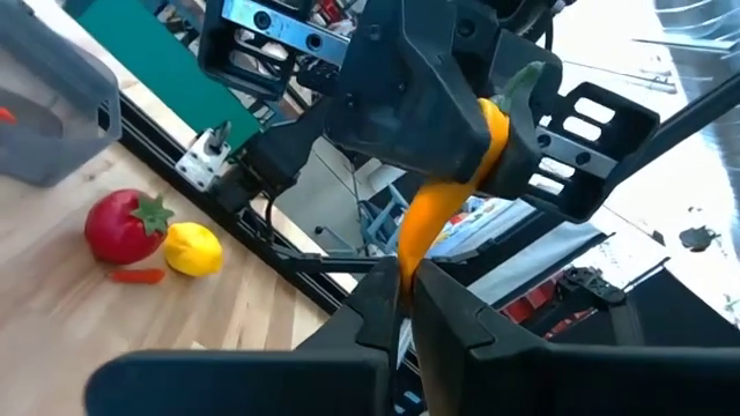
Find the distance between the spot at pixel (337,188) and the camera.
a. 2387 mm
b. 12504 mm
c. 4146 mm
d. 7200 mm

c

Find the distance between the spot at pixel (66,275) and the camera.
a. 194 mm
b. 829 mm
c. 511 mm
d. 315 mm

d

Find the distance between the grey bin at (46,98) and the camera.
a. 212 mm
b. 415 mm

b

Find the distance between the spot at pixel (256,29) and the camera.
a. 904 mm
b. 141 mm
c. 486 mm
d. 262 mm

b

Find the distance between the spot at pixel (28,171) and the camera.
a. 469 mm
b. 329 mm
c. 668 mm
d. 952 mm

b

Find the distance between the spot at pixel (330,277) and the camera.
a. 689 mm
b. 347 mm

a

